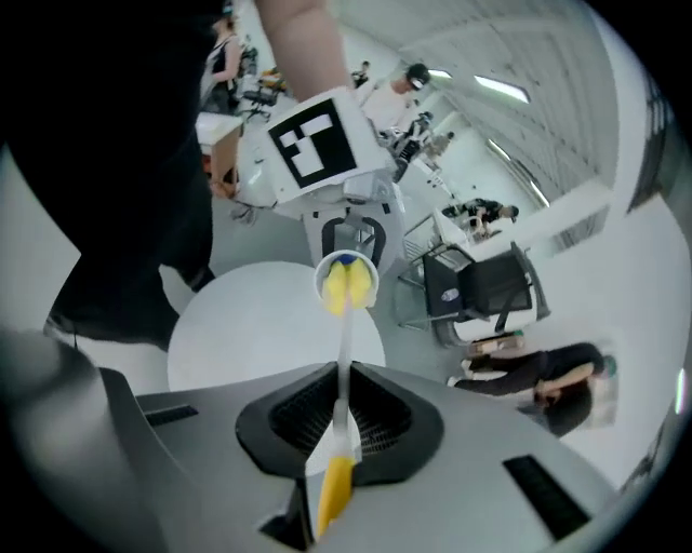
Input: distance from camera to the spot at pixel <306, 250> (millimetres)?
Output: 1323 millimetres
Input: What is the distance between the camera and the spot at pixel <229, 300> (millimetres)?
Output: 315 millimetres
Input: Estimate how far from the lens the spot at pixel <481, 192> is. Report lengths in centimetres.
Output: 383.9 centimetres
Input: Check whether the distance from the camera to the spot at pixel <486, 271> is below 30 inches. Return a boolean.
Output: false
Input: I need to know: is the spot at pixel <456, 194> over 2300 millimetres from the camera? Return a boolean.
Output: true
